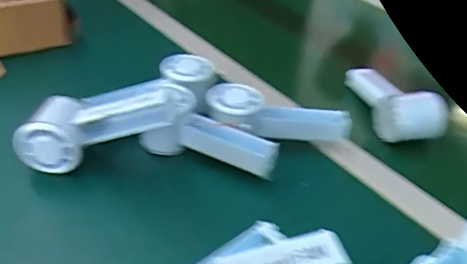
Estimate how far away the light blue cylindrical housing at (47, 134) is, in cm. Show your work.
Edge pixels: (52, 95), (52, 173)
Physical size ~ 7.6 cm
Apparent size = 173 - 95 = 78 px
Focal length ~ 450 px
Distance = focal length * physical size / apparent size = 450 * 7.6 / 78 = 43.8 cm
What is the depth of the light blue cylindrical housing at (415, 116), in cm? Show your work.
Edge pixels: (372, 120), (449, 112)
Physical size ~ 9.2 cm
Apparent size = sqrt((449 - 372)**2 + (120 - 112)**2) = 77 px
Distance = focal length * physical size / apparent size = 450 * 9.2 / 77 = 53.8 cm
